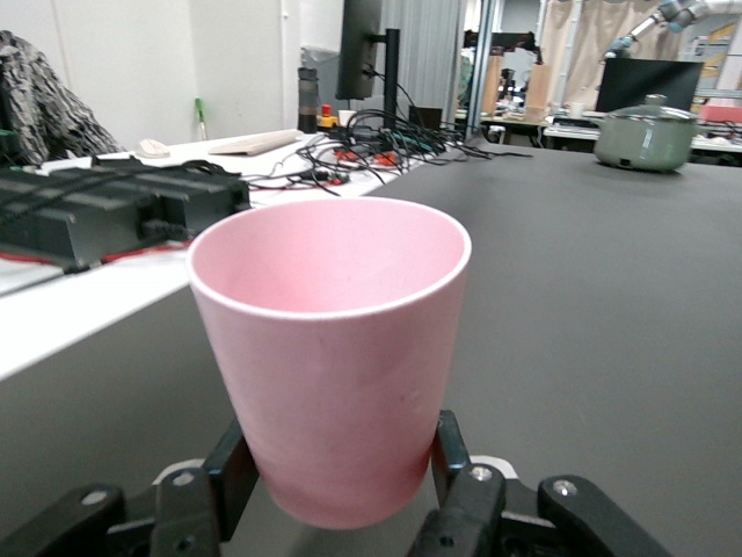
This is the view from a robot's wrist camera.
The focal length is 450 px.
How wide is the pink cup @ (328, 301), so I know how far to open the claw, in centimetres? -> 5.9 centimetres or so.
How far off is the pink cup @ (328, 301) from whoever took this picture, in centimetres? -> It's roughly 15.2 centimetres from the lens.
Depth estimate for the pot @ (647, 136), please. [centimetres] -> The camera is 118.7 centimetres from the pot @ (647, 136).
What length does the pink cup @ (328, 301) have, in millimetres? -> I'd put the pink cup @ (328, 301) at 98 millimetres.
